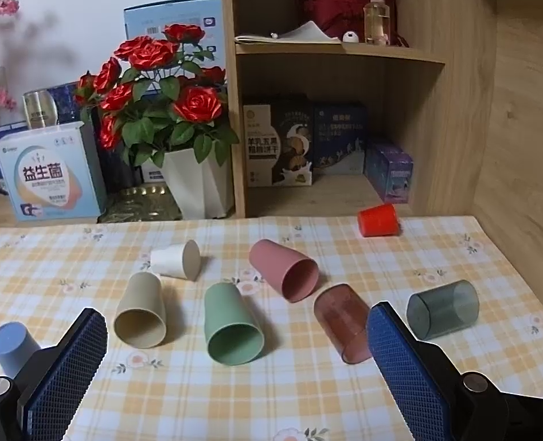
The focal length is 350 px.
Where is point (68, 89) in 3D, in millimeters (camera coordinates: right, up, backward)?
(-505, 337, -747)

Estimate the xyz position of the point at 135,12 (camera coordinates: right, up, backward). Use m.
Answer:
(-0.335, 0.537, -0.747)

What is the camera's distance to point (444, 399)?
0.068m

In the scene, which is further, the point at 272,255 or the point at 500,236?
the point at 500,236

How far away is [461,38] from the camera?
56.1cm

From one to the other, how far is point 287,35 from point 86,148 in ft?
1.756

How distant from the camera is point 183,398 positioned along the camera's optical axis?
0.377 metres

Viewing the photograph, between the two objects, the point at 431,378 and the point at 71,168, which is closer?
the point at 431,378

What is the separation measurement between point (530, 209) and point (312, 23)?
60.5 cm

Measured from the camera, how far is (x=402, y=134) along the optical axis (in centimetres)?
85.3

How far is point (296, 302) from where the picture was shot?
1.739ft

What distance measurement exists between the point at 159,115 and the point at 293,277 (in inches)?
13.96

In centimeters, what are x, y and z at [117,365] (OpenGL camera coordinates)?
(-20.1, -19.5, -41.3)

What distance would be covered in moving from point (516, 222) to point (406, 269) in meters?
0.260

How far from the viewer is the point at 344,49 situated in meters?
0.570

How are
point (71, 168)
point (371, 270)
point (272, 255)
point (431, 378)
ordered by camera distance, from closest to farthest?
point (431, 378) → point (272, 255) → point (371, 270) → point (71, 168)

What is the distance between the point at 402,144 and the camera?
85.4 centimetres

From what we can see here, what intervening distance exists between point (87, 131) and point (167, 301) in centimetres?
48.3

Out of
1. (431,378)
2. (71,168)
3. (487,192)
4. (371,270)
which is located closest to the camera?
(431,378)

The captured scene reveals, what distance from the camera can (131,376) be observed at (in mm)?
398

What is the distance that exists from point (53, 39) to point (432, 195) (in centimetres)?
112.7

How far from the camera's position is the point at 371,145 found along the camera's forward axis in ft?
3.017
